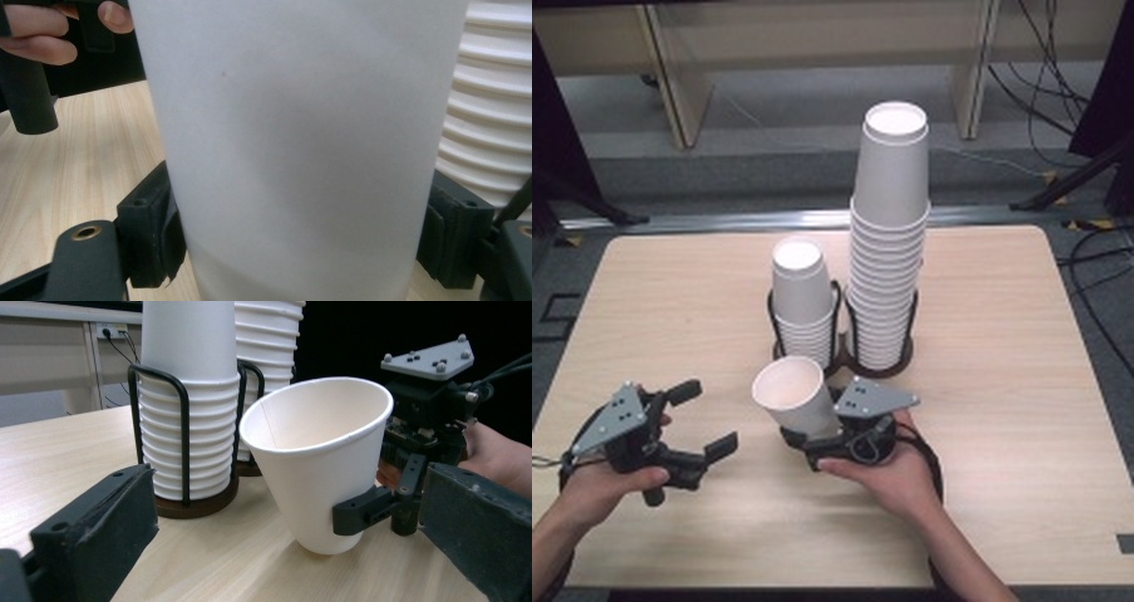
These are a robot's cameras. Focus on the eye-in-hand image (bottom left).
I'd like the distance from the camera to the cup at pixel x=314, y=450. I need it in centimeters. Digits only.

14.3

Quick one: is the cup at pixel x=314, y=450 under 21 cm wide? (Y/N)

Y.

